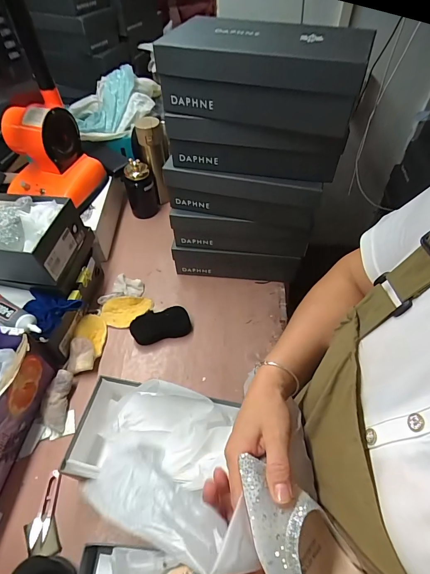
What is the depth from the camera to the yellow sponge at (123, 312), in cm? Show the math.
Edges: (101, 309), (152, 309)
Actual size across the view ≈ 11.8 cm
Size in pixels = 152 − 101 = 51 px
Focal length ≈ 330 px
Depth = focal length × actual size ÷ size in pixels = 330 × 11.8 ÷ 51 = 76.4 cm
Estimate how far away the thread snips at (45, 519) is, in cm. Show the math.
Edges: (52, 471), (53, 555)
Actual size across the view ≈ 13.7 cm
Size in pixels = √((53 − 52)² + (555 − 471)²) = 84 px
Depth = focal length × actual size ÷ size in pixels = 330 × 13.7 ÷ 84 = 53.8 cm
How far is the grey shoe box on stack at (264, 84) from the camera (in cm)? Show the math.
Edges: (154, 58), (365, 75)
Actual size across the view ≈ 33.4 cm
Size in pixels = √((365 − 154)² + (75 − 58)²) = 212 px
Depth = focal length × actual size ÷ size in pixels = 330 × 33.4 ÷ 212 = 52.0 cm
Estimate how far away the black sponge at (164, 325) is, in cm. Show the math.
Edges: (130, 332), (189, 318)
Actual size across the view ≈ 13.8 cm
Size in pixels = √((189 − 130)² + (332 − 318)²) = 61 px
Depth = focal length × actual size ÷ size in pixels = 330 × 13.8 ÷ 61 = 74.7 cm
